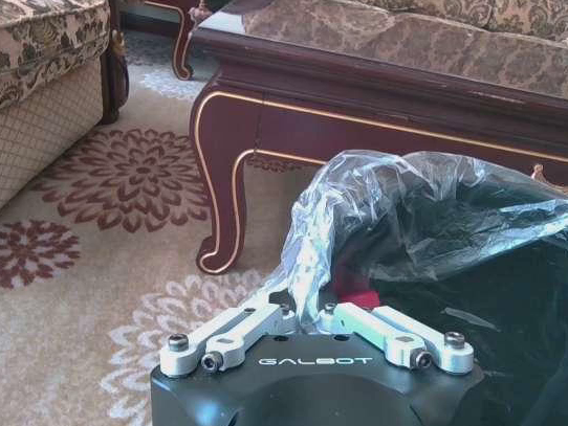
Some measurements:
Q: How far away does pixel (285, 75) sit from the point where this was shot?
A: 25.7 inches
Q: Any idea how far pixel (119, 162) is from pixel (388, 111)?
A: 33.0 inches
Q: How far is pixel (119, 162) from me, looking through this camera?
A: 47.4 inches
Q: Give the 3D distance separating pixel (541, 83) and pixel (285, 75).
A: 17.8 inches
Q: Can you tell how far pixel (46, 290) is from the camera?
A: 30.7 inches
